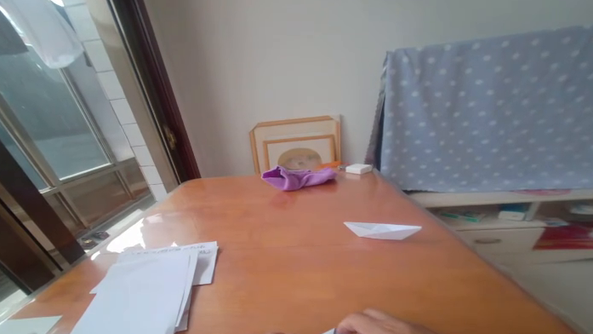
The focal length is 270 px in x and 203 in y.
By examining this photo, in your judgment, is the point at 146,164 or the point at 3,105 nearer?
the point at 146,164

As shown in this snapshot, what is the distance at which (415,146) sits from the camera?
55.58 inches

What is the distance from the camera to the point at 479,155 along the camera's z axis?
145.4 centimetres

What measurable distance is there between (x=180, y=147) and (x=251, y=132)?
1.345 feet

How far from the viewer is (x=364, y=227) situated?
55.2 centimetres

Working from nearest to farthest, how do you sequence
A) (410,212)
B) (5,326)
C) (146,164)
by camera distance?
(5,326)
(410,212)
(146,164)

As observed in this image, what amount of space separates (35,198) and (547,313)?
976 mm

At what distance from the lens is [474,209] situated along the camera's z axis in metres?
1.540

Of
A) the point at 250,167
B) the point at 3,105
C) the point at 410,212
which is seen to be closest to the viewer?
the point at 410,212

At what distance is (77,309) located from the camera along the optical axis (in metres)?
0.343

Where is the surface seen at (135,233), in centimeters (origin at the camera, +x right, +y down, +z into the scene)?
(-164.7, 87.0, 248.1)

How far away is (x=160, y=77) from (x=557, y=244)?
2229 mm

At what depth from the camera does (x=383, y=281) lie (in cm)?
39.7

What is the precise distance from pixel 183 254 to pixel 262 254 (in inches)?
6.40

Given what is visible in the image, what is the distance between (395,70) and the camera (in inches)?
50.22

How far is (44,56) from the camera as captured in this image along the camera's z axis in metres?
1.865

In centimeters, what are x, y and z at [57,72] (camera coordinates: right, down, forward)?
(-201.7, -102.2, 244.1)

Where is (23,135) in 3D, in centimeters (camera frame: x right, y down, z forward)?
(-207.3, -32.6, 200.4)

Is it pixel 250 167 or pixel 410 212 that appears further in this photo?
pixel 250 167

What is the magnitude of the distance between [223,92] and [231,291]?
4.597 ft

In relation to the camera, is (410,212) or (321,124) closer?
(410,212)

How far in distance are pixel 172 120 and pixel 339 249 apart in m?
1.169

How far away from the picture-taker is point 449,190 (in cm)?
149.7
